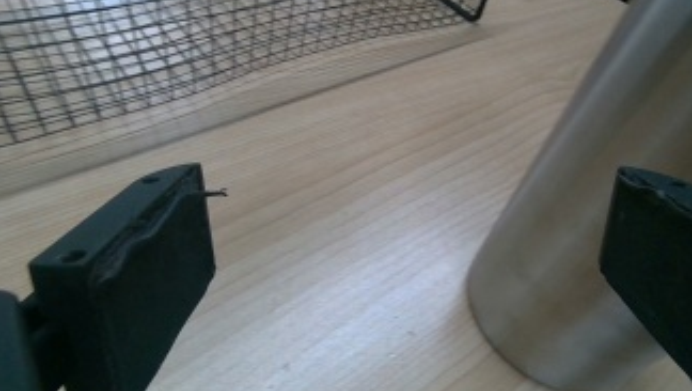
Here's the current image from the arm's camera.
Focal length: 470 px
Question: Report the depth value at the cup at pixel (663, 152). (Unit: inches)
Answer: In camera coordinates, the cup at pixel (663, 152) has a depth of 4.6 inches.

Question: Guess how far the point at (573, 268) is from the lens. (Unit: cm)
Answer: Along the camera's viewing axis, the point at (573, 268) is 15.5 centimeters out.

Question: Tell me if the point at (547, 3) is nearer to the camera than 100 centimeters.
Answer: yes

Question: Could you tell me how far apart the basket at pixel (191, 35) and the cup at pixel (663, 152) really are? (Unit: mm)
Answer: The straight-line distance between the basket at pixel (191, 35) and the cup at pixel (663, 152) is 300 millimeters.

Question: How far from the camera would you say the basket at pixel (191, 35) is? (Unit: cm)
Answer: The basket at pixel (191, 35) appears at a camera distance of 32.6 centimeters.

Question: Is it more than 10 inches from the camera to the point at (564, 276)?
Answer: no

